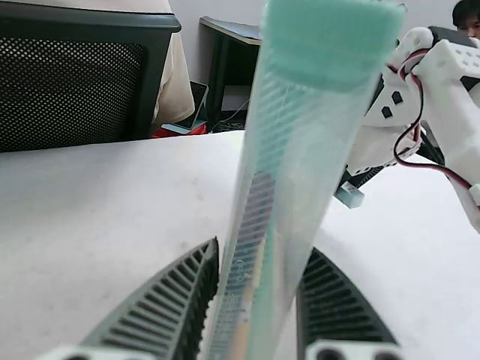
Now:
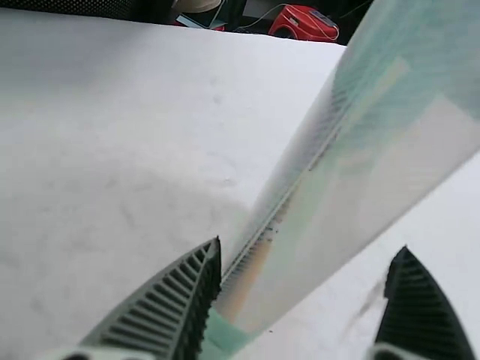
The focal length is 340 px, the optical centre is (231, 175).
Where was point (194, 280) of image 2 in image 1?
on the gripper
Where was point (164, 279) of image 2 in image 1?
on the gripper
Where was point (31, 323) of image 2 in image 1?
out of view
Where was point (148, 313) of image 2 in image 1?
on the gripper
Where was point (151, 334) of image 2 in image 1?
on the gripper
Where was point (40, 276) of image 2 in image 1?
out of view
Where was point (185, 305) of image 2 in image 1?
on the gripper
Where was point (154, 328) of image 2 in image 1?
on the gripper
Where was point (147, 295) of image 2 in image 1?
on the gripper
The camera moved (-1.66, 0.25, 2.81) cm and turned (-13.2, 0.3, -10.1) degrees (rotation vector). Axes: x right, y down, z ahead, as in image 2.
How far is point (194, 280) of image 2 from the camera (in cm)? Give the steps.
In image 1: it moves with the camera, so can't triangulate
Depth by eye ≈ 10.4 cm
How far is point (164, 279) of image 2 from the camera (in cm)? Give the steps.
In image 1: it moves with the camera, so can't triangulate
Depth by eye ≈ 10.1 cm
